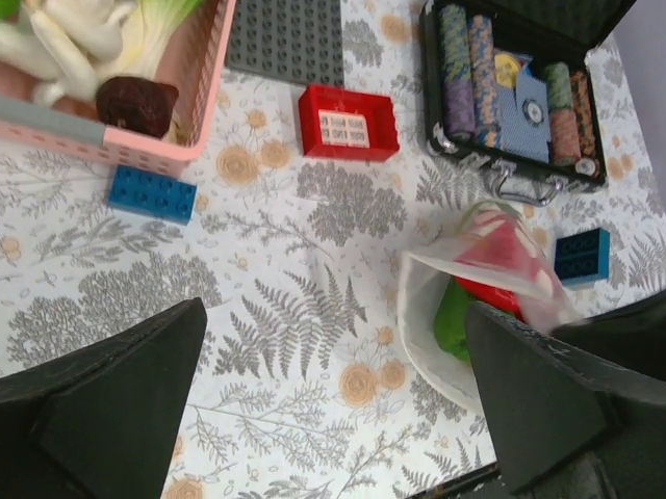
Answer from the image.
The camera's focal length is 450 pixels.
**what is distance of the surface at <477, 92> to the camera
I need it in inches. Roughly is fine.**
21in

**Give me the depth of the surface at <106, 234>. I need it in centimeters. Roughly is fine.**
36cm

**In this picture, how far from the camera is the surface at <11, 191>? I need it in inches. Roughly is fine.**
13in

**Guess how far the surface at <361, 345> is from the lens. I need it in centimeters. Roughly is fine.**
44cm

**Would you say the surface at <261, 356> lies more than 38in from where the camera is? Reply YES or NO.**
NO

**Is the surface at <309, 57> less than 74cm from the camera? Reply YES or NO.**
YES

